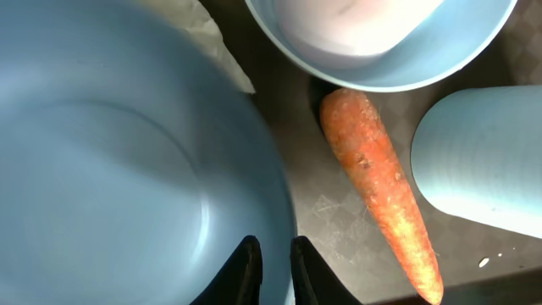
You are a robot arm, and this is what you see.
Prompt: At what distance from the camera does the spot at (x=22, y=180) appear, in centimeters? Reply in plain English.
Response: Relative to the camera, the spot at (x=22, y=180) sits at a depth of 14 centimeters.

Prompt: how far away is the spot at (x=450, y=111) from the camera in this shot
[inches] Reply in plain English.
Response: From the viewpoint of this photo, the spot at (x=450, y=111) is 6 inches away.

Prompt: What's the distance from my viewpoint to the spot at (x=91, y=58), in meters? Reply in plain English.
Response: The estimated depth of the spot at (x=91, y=58) from the camera is 0.13 meters.

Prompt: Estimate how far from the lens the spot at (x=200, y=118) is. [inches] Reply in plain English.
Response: Along the camera's viewing axis, the spot at (x=200, y=118) is 6 inches out.

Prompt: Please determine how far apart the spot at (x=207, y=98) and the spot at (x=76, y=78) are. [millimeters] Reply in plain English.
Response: The distance from the spot at (x=207, y=98) to the spot at (x=76, y=78) is 67 millimeters.

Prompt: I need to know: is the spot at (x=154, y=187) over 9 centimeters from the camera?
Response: Yes

